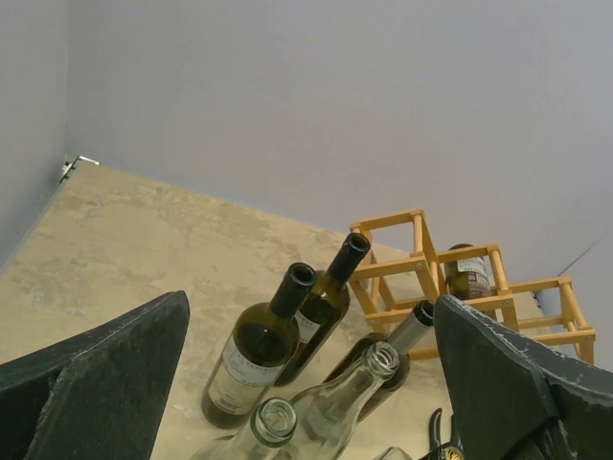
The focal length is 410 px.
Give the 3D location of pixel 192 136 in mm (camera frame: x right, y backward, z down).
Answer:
(-214, -797, -177)

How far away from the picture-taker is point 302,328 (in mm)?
520

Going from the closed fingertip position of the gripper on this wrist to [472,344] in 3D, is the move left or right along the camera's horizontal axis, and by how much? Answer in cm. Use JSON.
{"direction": "right", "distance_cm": 4.2}

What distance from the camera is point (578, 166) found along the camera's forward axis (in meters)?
0.843

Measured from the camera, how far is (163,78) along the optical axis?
0.723 meters

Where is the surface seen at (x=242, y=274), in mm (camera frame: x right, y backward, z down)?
(-114, -756, 80)

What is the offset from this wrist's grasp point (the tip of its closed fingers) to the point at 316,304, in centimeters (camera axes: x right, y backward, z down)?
(1.1, -35.6, 6.5)

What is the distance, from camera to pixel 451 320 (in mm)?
123

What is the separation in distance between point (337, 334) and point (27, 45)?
631 mm

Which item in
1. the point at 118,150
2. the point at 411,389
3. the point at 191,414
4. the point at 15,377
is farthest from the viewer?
the point at 118,150

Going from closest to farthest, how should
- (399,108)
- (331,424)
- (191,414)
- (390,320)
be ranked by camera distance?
(331,424) < (191,414) < (390,320) < (399,108)

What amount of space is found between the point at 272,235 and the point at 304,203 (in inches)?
4.18

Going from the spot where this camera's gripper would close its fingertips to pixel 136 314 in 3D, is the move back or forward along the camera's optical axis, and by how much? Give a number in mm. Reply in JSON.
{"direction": "back", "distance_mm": 32}

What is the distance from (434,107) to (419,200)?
8.60 inches

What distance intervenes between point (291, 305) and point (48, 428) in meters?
0.338

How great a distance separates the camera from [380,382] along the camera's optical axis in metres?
0.361

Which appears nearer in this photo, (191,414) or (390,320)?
(191,414)

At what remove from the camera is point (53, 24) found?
0.622 metres

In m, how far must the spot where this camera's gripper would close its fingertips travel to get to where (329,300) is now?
0.362

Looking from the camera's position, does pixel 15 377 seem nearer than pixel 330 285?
Yes

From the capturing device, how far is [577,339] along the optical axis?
2.007 feet

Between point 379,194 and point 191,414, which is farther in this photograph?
point 379,194

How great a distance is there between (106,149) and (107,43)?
20.3 cm

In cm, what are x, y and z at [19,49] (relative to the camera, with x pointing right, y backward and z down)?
(-37.1, -55.5, -23.4)

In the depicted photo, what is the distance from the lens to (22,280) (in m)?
0.602

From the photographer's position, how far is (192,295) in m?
0.685

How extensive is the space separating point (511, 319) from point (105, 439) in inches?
25.55
